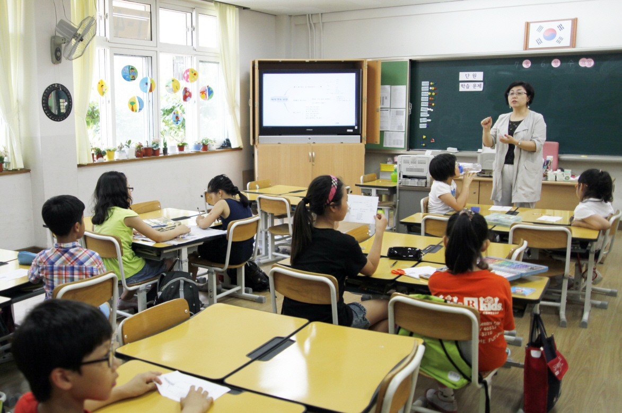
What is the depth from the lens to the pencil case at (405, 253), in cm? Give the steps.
Edges: (387, 252), (423, 254)
Actual span across the line of sight: about 20.0 cm
Span in pixels = sqrt((423 - 387)^2 + (254 - 252)^2) = 36 px
Focal length: about 550 px
Distance from the camera = focal length * actual span / span in pixels = 550 * 20.0 / 36 = 305.6 cm
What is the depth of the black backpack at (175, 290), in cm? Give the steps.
Edges: (154, 302), (201, 302)
Actual span across the line of sight: about 28.9 cm
Span in pixels = 201 - 154 = 47 px
Distance from the camera = focal length * actual span / span in pixels = 550 * 28.9 / 47 = 338.2 cm
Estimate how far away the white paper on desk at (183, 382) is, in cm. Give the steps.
Edges: (158, 376), (220, 396)
Actual span across the line of sight: about 18.9 cm
Span in pixels = sqrt((220 - 158)^2 + (396 - 376)^2) = 65 px
Distance from the camera = focal length * actual span / span in pixels = 550 * 18.9 / 65 = 159.9 cm
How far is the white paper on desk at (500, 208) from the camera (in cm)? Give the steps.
Edges: (488, 208), (510, 209)
Actual span across the line of sight: about 18.0 cm
Span in pixels = sqrt((510 - 488)^2 + (209 - 208)^2) = 22 px
Distance from the camera = focal length * actual span / span in pixels = 550 * 18.0 / 22 = 450.0 cm
